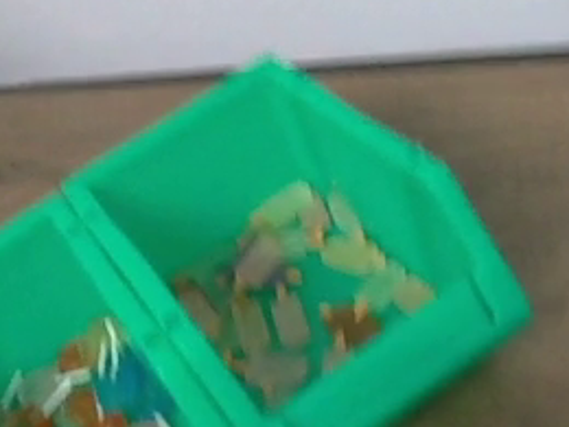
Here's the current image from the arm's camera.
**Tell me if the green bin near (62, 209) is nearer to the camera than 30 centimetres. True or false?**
False

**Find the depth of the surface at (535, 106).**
The z-distance from the camera to the surface at (535, 106) is 45.9 centimetres.

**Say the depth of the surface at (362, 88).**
Looking through the camera, the surface at (362, 88) is about 52.5 centimetres away.

